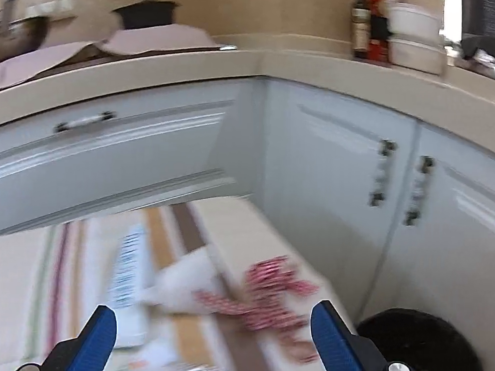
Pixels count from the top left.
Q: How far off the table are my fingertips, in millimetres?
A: 96 millimetres
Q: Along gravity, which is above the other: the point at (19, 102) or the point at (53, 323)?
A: the point at (19, 102)
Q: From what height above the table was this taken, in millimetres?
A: 198 millimetres
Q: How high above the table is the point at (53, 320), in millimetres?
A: 0 millimetres
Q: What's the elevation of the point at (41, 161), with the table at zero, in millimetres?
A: 21 millimetres
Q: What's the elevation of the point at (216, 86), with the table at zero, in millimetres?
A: 104 millimetres
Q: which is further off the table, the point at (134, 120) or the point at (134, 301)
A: the point at (134, 120)
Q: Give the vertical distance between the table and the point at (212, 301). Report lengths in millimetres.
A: 15 millimetres
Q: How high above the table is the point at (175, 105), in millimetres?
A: 74 millimetres
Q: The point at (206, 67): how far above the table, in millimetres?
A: 150 millimetres
